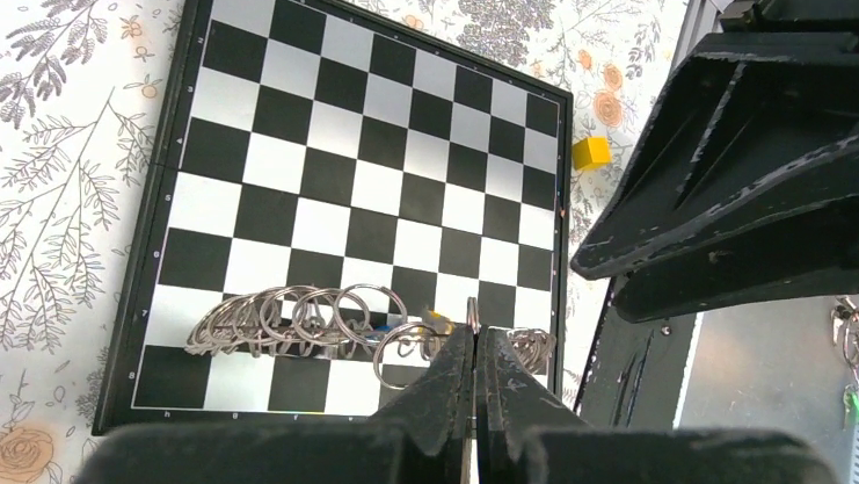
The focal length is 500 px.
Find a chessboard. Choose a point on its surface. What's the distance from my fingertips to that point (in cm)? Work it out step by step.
Where the fingertips would meet: at (481, 338), depth ≈ 14.9 cm
Chessboard: at (362, 157), depth ≈ 36.4 cm
Ahead = object depth - fingertip depth = 36.4 - 14.9 = 21.5 cm
Right of the fingertips ≈ -9.1 cm
Down from the fingertips ≈ -10.5 cm
Distance = sqrt(ahead^2 + right^2 + down^2) = sqrt(21.5^2 + (-9.1)^2 + (-10.5)^2) = 25.6 cm
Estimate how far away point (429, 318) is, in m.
0.365
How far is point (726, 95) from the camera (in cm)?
14.5
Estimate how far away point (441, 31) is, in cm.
43.8
